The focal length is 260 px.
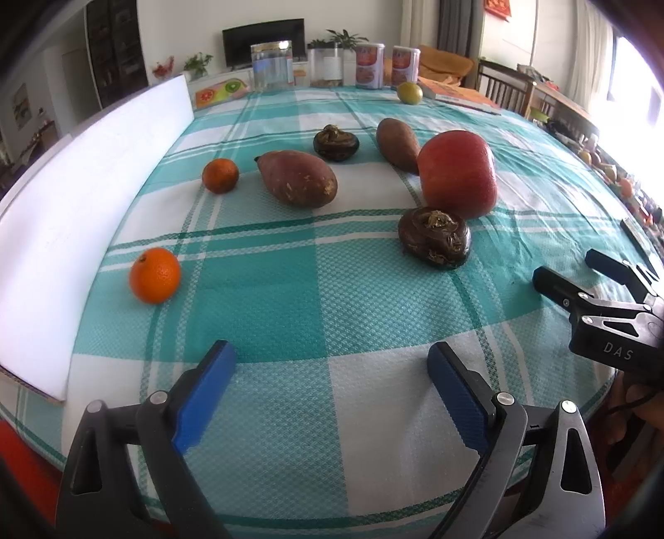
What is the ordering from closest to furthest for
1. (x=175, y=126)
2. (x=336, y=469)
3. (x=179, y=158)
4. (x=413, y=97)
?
(x=336, y=469)
(x=179, y=158)
(x=175, y=126)
(x=413, y=97)

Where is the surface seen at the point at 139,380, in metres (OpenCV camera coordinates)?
(-0.102, 0.057, 0.102)

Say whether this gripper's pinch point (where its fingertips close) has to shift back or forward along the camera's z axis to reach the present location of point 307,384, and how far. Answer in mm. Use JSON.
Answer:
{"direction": "back", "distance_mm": 24}

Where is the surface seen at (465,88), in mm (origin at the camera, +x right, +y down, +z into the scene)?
(387, -526, 505)

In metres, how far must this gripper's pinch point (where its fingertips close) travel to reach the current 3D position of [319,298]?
0.023

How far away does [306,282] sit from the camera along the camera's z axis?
0.140 m

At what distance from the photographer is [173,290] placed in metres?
0.132

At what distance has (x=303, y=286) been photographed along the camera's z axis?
13.9 cm

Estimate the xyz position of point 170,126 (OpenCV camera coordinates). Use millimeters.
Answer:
(-236, -221, 282)

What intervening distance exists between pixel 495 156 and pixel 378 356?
1.070ft

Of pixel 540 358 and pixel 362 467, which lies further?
pixel 540 358

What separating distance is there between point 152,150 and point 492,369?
390mm

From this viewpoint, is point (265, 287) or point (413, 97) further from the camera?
point (413, 97)

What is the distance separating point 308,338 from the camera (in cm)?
12.1

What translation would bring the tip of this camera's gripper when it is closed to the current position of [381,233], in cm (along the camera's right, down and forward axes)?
(3.4, -6.2, 3.3)

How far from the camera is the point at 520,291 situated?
13.4 centimetres

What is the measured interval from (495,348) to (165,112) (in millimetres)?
446

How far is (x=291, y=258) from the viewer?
152mm

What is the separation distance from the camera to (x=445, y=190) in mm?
149

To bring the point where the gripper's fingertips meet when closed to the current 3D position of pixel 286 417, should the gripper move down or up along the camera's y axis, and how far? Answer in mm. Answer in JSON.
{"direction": "down", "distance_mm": 27}

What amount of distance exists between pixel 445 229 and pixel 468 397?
0.098 m

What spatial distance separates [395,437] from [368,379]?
0.029m

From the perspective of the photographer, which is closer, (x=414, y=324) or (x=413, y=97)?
(x=414, y=324)

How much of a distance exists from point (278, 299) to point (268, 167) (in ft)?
0.335

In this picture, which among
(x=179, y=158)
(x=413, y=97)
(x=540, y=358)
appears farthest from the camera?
(x=413, y=97)

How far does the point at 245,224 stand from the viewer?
17.4 centimetres

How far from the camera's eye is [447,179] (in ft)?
0.474
